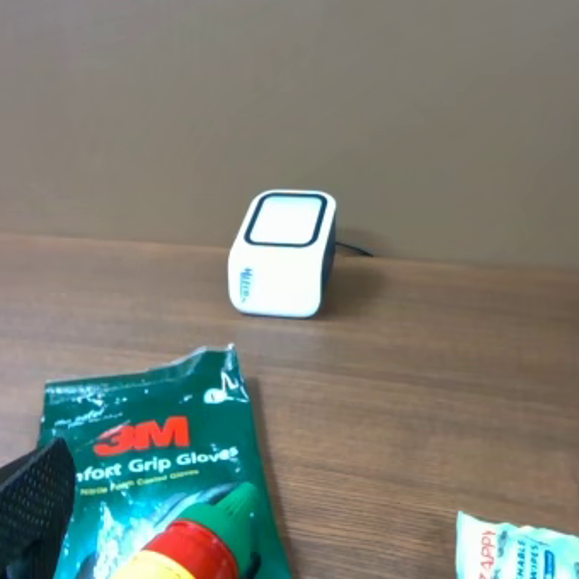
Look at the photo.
- Tell me the distance between the camera and the teal packet at pixel 154,426.
- Approximately 35.9 cm
- how far left-right is the teal packet at pixel 154,426 relative to the hand
- Left: 12.3 cm
